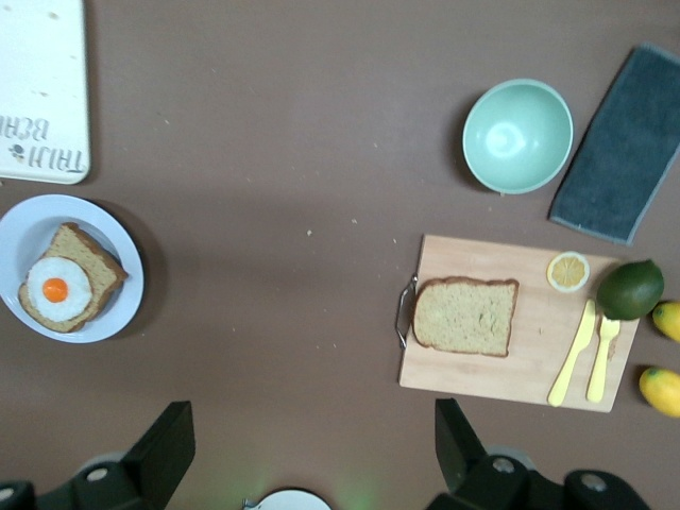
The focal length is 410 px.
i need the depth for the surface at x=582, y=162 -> around 548 millimetres
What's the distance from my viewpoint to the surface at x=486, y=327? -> around 601 millimetres
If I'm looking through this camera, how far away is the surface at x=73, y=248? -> around 561 millimetres
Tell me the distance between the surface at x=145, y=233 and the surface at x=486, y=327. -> around 519 millimetres
